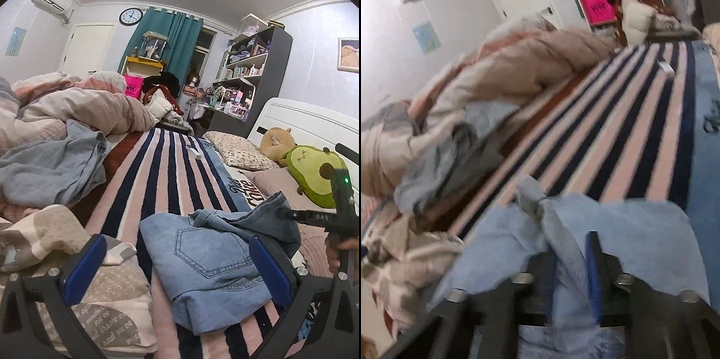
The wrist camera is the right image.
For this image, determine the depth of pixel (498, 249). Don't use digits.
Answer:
twenty-four centimetres
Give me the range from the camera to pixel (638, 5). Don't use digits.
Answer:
one hundred thirteen centimetres
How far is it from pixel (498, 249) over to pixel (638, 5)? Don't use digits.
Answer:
one hundred eighty-six centimetres
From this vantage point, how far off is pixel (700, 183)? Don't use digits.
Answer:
twenty-five centimetres
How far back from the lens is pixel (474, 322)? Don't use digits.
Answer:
seven centimetres
